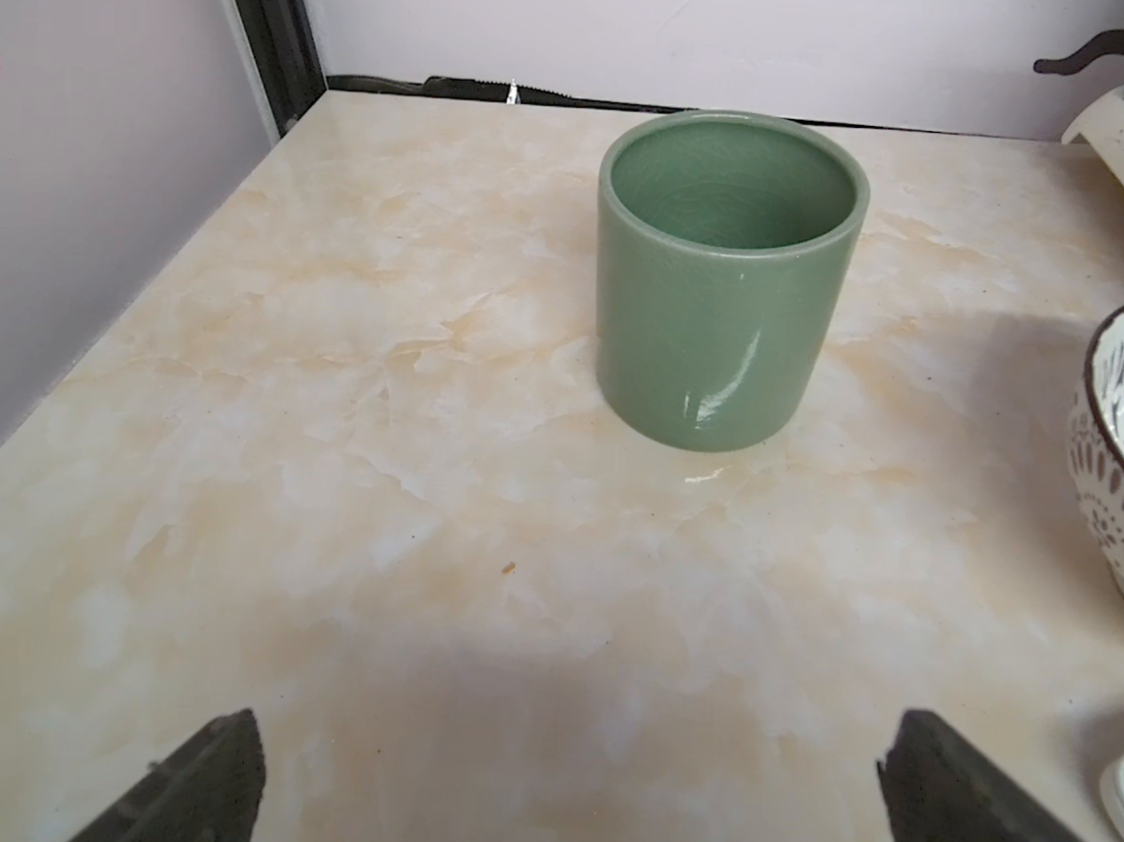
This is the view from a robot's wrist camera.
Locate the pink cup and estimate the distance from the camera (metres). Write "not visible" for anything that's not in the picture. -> not visible
Can you tell whether the green cup is broader than 0.05 m? Write 1 for yes and 0 for no. Write "not visible" for anything that's not in the picture. -> 1
